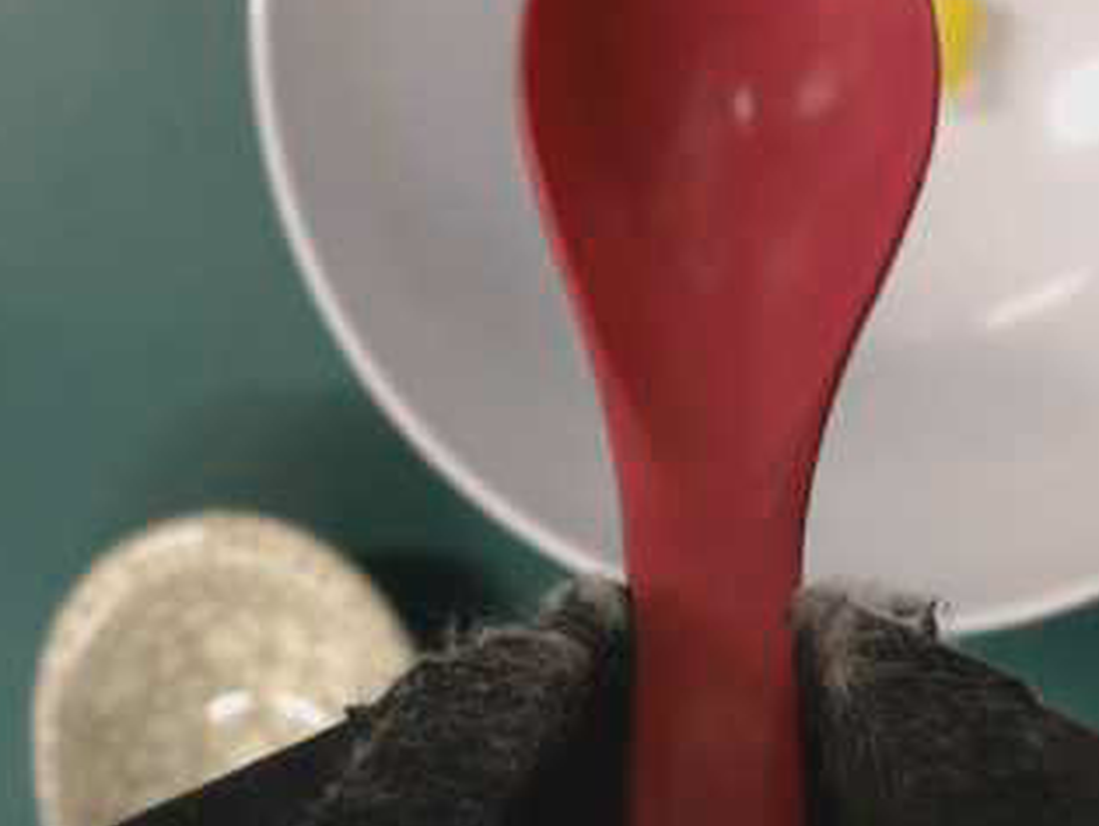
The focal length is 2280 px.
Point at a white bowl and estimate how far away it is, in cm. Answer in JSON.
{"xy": [222, 638], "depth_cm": 35.4}
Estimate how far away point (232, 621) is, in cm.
35.1
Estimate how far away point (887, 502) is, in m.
0.309
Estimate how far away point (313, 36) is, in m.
0.293
